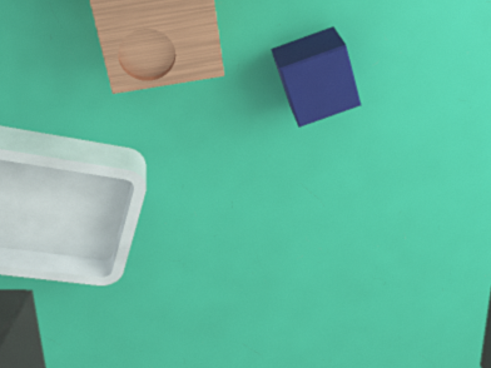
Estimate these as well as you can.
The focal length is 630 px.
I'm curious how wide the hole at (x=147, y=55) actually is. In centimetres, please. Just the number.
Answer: 4
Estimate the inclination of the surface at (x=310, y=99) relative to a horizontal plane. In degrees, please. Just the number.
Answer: 0
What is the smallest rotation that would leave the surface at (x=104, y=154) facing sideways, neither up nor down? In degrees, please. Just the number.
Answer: 0
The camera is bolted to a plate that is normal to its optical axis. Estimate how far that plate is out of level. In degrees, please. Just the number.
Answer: 37
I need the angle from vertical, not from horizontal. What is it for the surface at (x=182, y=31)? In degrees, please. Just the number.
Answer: 90
